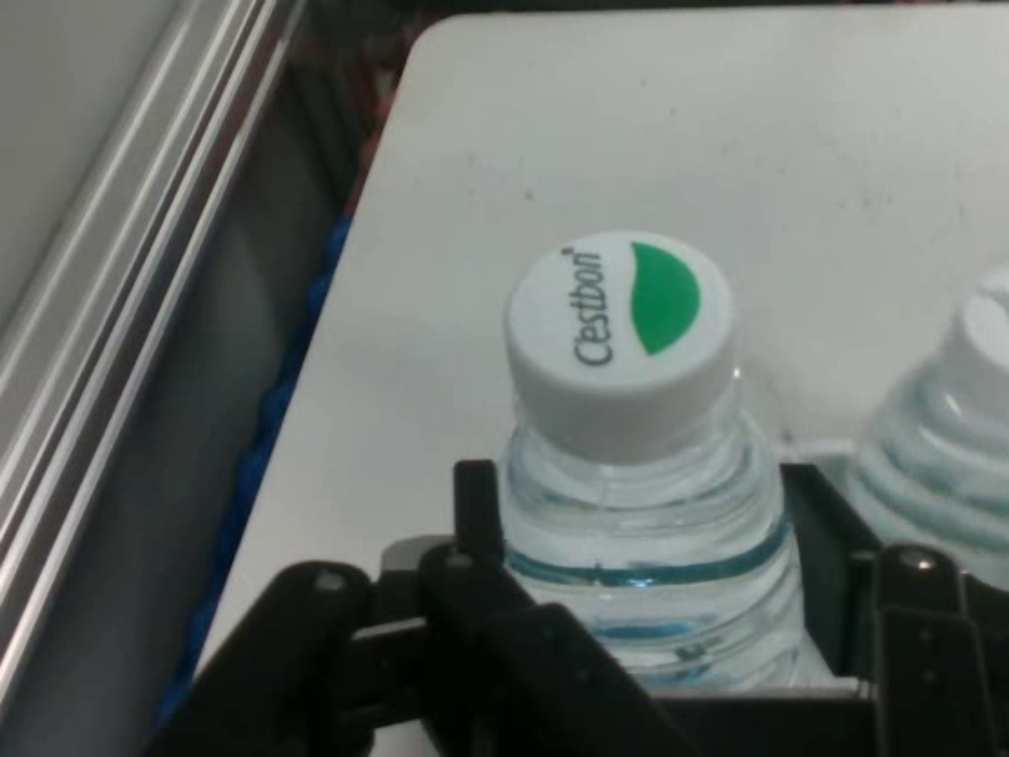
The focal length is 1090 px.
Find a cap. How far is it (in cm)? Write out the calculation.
Pixel: (988, 353)
Edges: (988, 276), (988, 418)
Apparent size = 418 - 276 = 142 px
Actual size ≈ 3.2 cm
Depth = focal length × actual size / apparent size = 1090 × 3.2 / 142 = 24.6 cm
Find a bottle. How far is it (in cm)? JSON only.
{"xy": [939, 476], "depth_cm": 26.8}
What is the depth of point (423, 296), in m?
0.524
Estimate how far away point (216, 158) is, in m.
0.719
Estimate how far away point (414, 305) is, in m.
0.522
